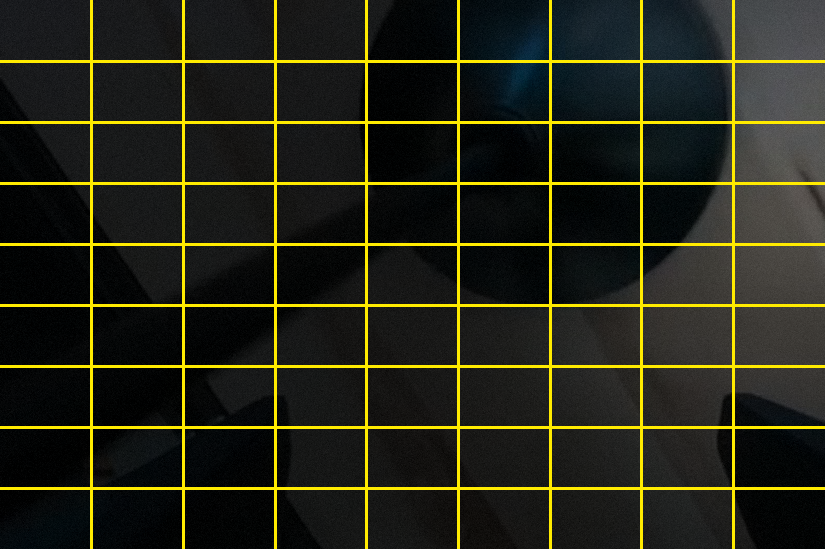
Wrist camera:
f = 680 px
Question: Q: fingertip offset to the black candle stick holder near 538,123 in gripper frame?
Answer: 0.004 m right / 0.046 m up / 0.027 m forward

